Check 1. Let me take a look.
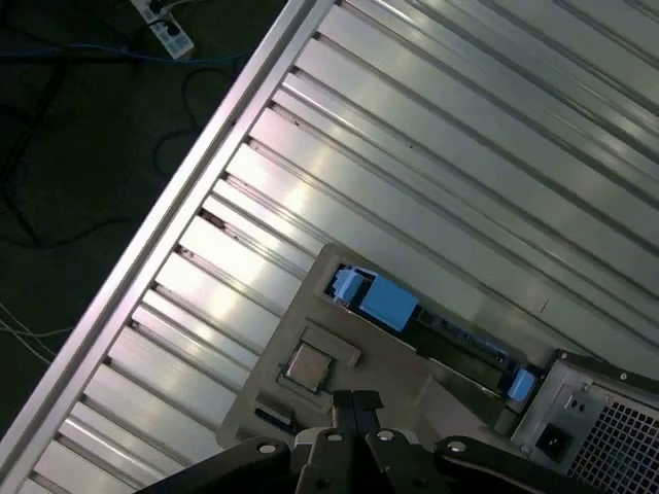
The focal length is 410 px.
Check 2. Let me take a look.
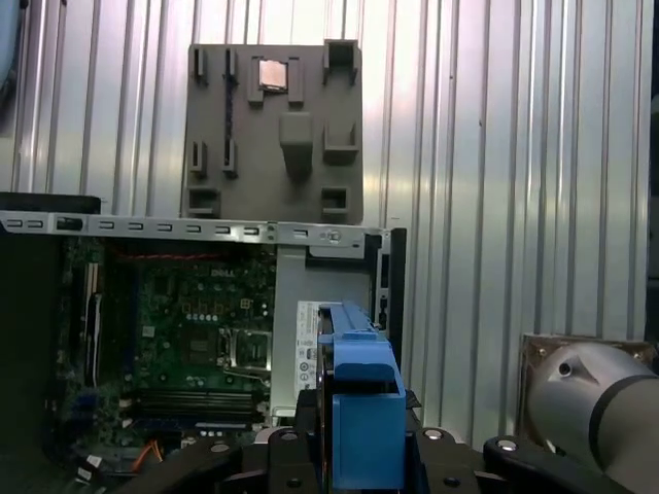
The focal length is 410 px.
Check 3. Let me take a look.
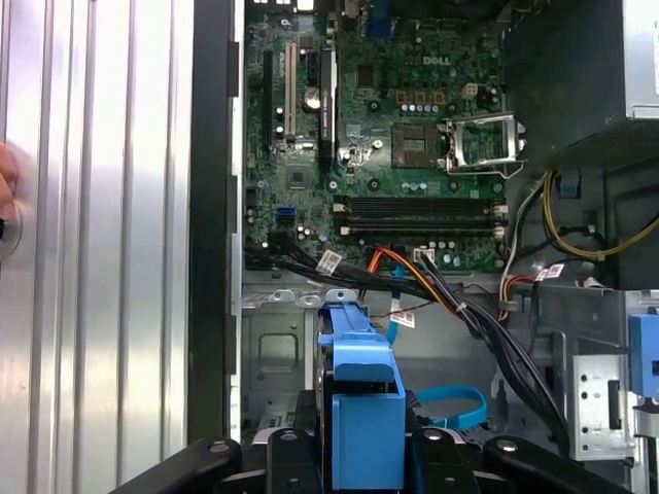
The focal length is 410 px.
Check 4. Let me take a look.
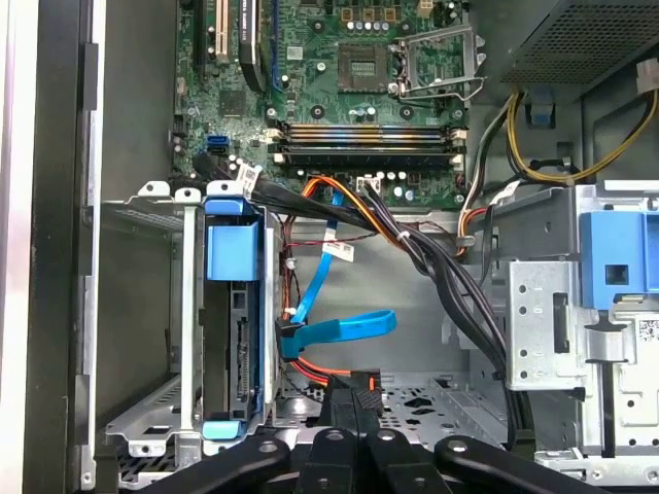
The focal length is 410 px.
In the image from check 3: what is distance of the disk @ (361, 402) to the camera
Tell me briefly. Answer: Approximately 117 mm.
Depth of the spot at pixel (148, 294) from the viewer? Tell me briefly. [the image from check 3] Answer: The depth is 385 mm.
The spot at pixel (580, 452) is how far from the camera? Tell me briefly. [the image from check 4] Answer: I'd say 193 mm.
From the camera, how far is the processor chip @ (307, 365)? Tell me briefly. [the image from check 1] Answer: It's roughly 358 mm from the lens.
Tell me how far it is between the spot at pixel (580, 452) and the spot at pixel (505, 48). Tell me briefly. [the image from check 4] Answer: Approximately 256 mm.
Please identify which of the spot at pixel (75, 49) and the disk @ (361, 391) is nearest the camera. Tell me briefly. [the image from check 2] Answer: The disk @ (361, 391) is the nearer one.
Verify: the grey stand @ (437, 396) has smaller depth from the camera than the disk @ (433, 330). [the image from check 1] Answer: no
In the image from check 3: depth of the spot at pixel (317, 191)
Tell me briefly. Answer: 378 mm, roughly.
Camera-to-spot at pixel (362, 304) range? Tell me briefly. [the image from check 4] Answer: Approximately 353 mm.
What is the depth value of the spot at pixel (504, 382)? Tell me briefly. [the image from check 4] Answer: Maybe 220 mm.
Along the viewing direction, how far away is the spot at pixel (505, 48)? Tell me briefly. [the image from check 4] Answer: The depth is 284 mm.
